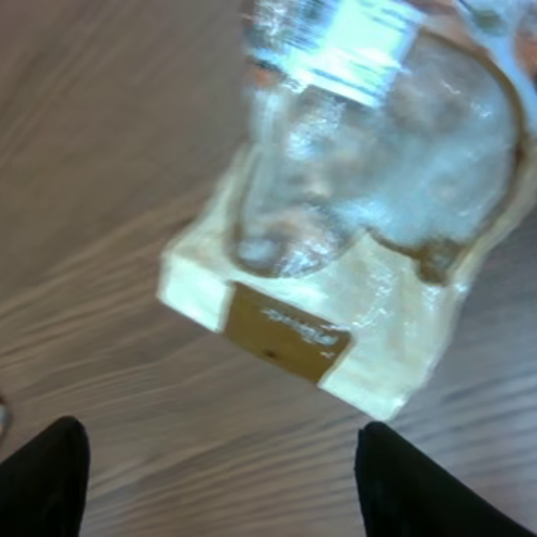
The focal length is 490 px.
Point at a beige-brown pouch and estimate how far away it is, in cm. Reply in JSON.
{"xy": [324, 261], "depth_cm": 24.1}
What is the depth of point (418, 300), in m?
0.237
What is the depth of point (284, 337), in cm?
27.3
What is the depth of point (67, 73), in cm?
28.6
